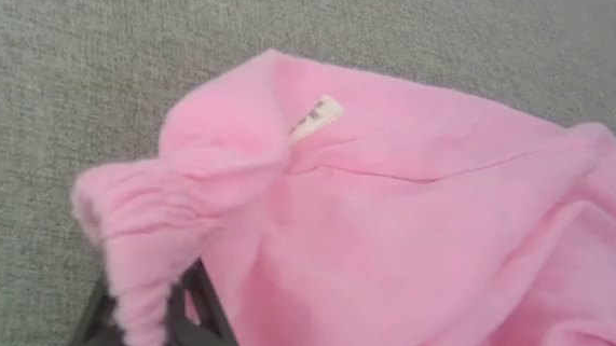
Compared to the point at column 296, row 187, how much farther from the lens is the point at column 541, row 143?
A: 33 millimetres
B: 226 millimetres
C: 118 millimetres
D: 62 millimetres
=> D
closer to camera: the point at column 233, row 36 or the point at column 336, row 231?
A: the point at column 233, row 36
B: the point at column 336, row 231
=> B
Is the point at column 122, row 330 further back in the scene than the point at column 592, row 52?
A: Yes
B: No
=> B
